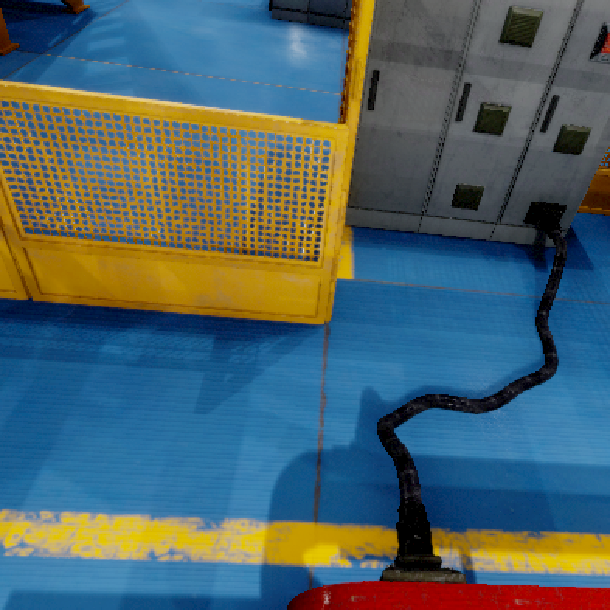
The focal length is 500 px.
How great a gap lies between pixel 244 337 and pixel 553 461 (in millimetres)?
2108

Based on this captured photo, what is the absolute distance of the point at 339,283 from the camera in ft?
12.9

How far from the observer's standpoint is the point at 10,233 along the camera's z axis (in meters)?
3.24

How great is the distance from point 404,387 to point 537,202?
7.20 feet

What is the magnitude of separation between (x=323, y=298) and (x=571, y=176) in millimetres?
2443

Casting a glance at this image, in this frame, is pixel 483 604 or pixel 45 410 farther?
pixel 45 410

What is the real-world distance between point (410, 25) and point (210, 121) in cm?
171

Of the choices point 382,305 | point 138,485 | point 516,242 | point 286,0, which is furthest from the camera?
point 286,0

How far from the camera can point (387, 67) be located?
11.4 feet

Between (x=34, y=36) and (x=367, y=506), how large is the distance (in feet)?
26.1

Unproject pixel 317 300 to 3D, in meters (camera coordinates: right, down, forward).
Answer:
(0.10, -0.05, 3.48)

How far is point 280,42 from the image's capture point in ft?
27.2

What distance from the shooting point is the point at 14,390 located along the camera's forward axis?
3124 millimetres

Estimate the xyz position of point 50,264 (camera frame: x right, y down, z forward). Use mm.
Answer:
(-1610, -281, 3429)

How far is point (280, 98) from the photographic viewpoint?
653cm

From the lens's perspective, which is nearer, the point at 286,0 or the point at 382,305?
the point at 382,305

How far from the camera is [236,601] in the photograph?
2.38 meters

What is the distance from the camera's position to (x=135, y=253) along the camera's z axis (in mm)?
3276

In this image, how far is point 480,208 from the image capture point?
4.23 metres

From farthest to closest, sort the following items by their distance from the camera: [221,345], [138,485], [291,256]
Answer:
[291,256] > [221,345] > [138,485]

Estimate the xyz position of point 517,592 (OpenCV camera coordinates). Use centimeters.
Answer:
(80, 106, 184)

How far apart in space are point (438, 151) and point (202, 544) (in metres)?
3.19

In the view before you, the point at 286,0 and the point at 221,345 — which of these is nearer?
the point at 221,345
